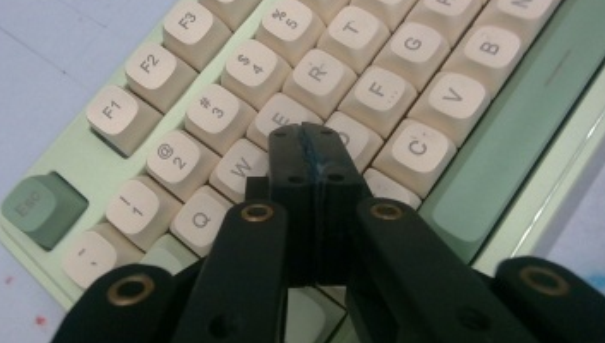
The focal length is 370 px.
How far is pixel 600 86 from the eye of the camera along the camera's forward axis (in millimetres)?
111

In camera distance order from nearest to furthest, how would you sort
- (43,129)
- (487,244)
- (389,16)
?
(487,244), (389,16), (43,129)

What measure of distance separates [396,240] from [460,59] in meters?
0.07

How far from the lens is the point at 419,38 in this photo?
115 mm

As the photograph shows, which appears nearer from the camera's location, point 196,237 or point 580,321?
point 580,321

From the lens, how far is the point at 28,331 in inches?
5.20

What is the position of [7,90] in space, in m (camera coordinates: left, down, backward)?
(0.147, -0.041, -0.176)

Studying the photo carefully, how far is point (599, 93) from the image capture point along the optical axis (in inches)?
4.36

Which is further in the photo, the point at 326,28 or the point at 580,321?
the point at 326,28

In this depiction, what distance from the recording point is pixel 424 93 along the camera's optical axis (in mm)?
114

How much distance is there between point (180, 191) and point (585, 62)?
12.1 centimetres

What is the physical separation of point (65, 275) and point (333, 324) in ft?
0.27

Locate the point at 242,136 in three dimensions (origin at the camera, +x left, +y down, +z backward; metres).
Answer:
(0.019, -0.011, -0.116)

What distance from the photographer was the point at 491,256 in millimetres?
100

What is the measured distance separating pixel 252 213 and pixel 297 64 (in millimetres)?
63

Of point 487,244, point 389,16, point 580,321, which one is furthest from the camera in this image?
point 389,16

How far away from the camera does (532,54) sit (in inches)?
4.50

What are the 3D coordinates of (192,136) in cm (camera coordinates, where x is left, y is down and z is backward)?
(3.5, -1.1, -11.7)

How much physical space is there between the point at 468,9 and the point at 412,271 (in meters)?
0.09

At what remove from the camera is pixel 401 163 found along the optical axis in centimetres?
10.3

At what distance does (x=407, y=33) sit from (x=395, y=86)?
0.02 meters

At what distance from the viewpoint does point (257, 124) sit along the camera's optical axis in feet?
0.37

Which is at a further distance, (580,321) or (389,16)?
(389,16)
